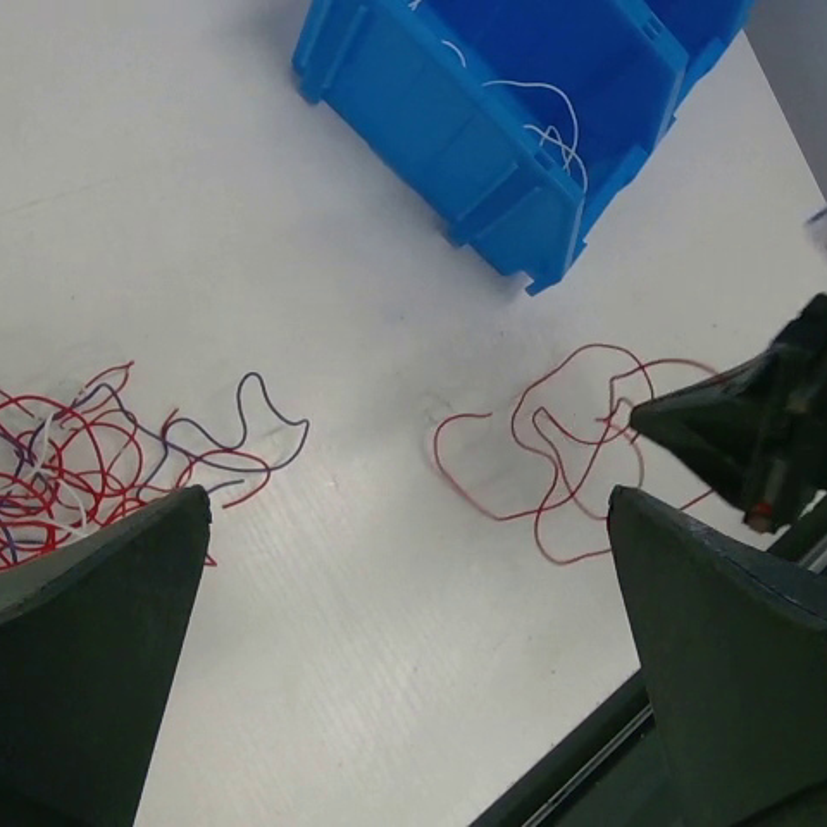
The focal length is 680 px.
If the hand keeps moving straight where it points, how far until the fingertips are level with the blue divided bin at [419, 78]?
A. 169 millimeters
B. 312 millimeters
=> B
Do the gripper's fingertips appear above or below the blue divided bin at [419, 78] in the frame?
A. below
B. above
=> A
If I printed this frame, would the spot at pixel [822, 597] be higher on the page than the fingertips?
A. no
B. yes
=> A
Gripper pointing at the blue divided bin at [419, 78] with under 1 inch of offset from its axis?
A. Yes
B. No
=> B
